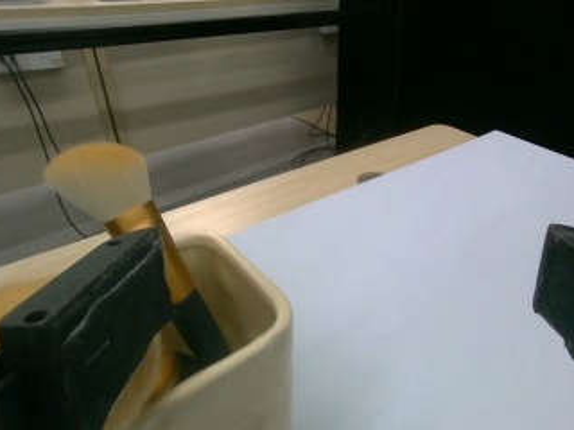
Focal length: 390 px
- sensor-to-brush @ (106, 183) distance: 15.3 cm
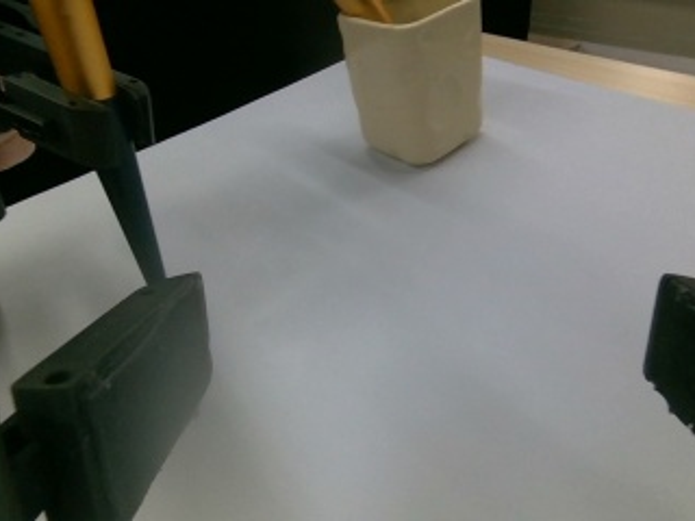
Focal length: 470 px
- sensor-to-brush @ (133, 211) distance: 20.3 cm
